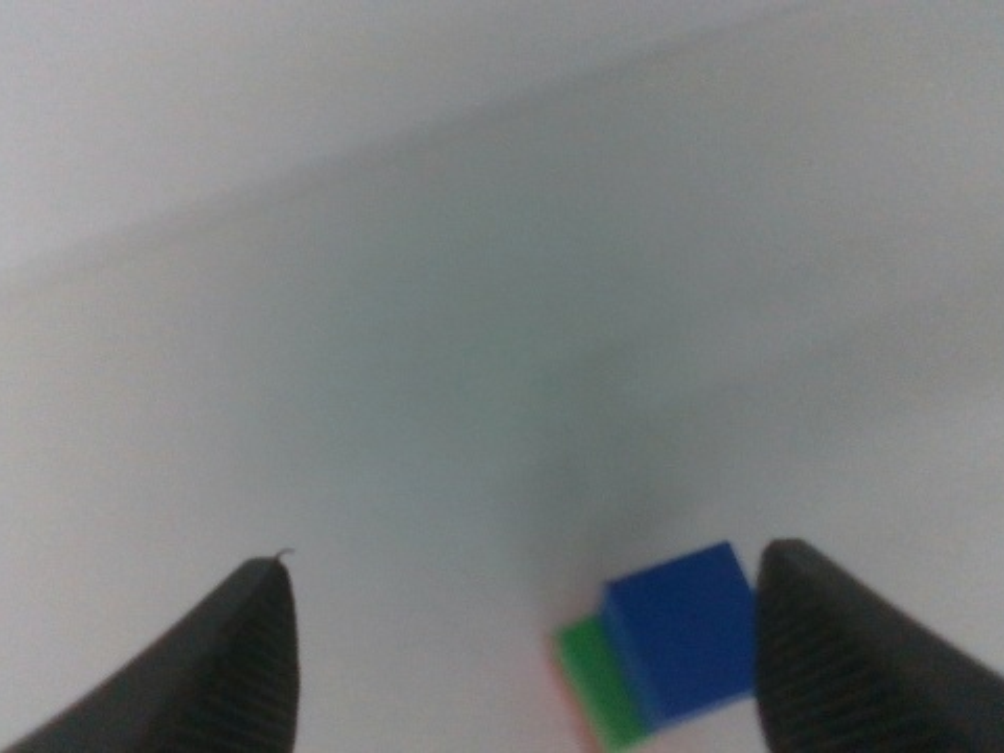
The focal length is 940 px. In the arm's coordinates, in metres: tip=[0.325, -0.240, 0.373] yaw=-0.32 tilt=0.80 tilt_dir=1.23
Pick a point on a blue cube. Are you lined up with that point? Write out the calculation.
Blue cube: pixel (682, 630)
Where the gripper would land, going straight down: (511, 751)
Offset right in the image ≈ 0.060 m
Offset up in the image ≈ 0.030 m
Image right, in the arm's axes = (cos(yaw), sin(yaw)) = (cos(-0.32), sin(-0.32)) = (0.949, -0.315)
Image up, in the arm's axes = (-sin(yaw), cos(yaw)) = (0.315, 0.949)
Move = offset right × image right + offset up × image up = 0.060 × (0.949, -0.315) + 0.030 × (0.315, 0.949) = (0.066, 0.010) m
Target = tip + move = (0.325, -0.240) + (0.066, 0.010) = (0.391, -0.230) m
Length of the move = √(0.066² + 0.010²) = 0.067 m
Lined up (within 0.02 m)? 0.067 ≥ 0.02, so no
